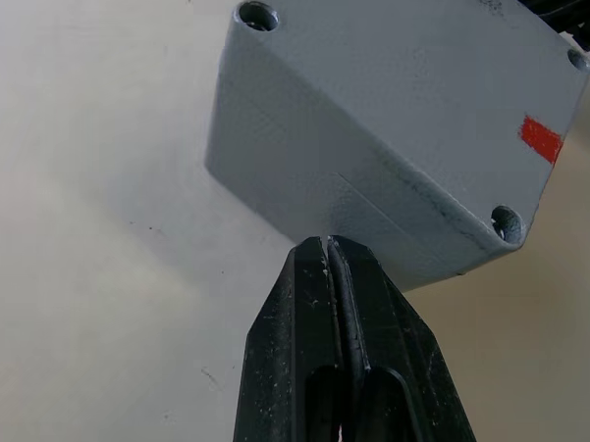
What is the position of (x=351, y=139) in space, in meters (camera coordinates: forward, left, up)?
(0.073, -0.011, 0.015)

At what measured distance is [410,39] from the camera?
0.083 meters

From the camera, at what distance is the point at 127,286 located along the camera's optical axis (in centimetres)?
10.1

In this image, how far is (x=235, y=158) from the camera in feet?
0.313

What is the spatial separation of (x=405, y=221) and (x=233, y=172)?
4.7cm

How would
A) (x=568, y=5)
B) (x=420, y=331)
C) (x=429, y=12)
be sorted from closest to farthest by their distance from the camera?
1. (x=420, y=331)
2. (x=429, y=12)
3. (x=568, y=5)

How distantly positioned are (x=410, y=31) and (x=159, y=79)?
8.1 centimetres

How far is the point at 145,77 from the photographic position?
0.124m

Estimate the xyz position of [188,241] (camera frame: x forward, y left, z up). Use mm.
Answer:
(109, 30, -6)

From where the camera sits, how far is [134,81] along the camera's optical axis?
0.400ft

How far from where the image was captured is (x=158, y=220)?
0.109m

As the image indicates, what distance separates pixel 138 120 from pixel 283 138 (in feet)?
0.197

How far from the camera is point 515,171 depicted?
79mm

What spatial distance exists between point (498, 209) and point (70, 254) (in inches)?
3.98

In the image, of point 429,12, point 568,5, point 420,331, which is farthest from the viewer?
point 568,5

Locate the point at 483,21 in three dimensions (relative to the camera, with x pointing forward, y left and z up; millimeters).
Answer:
(95, -47, 50)

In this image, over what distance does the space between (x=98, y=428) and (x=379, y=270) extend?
74 mm

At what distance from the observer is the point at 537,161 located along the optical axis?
82 millimetres

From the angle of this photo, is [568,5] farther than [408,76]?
Yes

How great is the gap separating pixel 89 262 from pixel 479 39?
0.367 feet

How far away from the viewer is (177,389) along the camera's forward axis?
0.096 m

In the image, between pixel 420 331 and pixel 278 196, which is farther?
pixel 278 196
